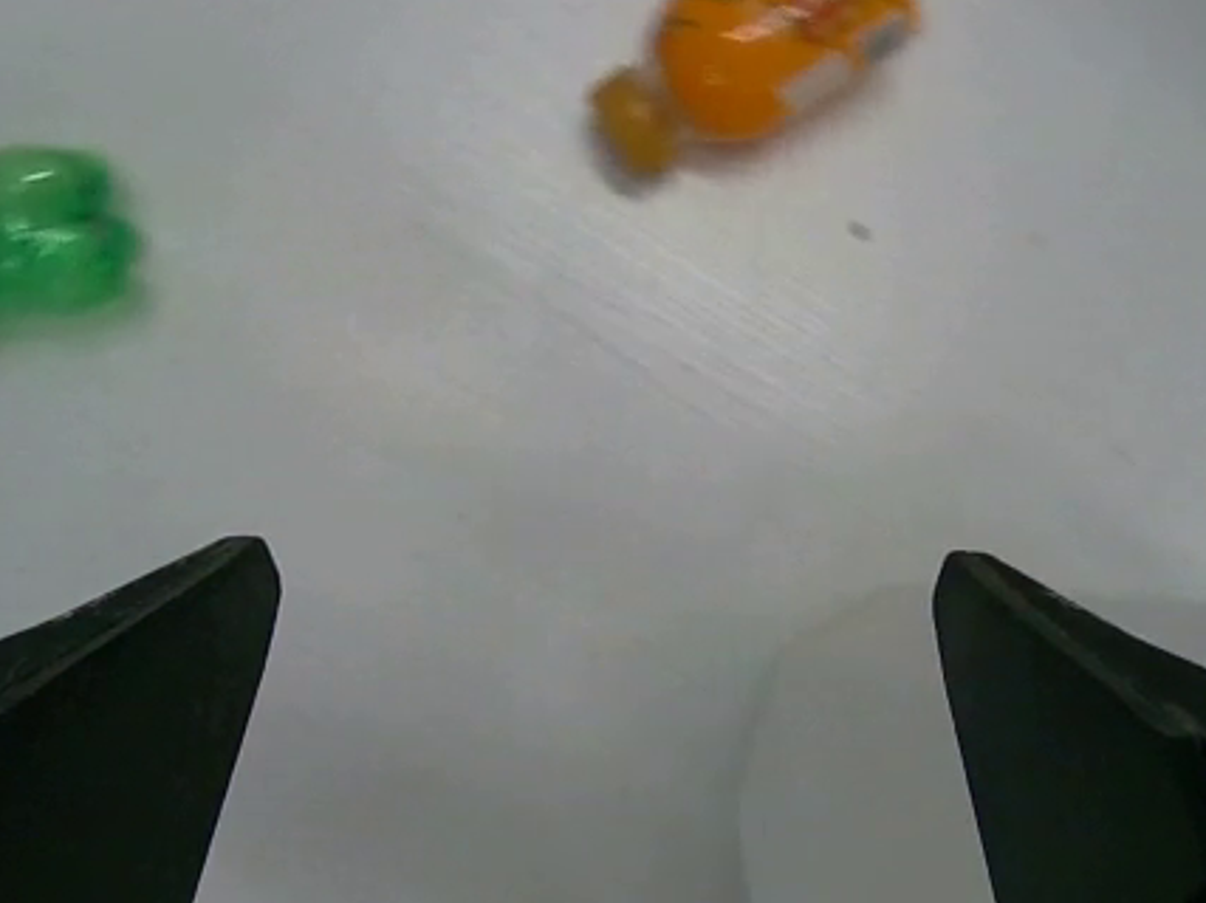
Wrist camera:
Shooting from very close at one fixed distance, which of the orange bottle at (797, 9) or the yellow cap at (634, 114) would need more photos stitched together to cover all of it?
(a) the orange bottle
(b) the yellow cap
a
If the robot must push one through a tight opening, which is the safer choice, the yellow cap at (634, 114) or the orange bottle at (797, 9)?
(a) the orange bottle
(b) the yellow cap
b
